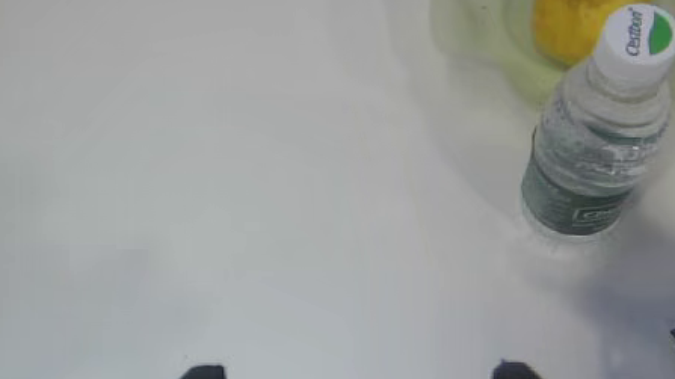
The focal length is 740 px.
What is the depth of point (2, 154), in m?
0.527
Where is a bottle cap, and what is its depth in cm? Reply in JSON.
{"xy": [639, 43], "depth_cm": 30.3}
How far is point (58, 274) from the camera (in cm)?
48.6
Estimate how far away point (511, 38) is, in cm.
51.9
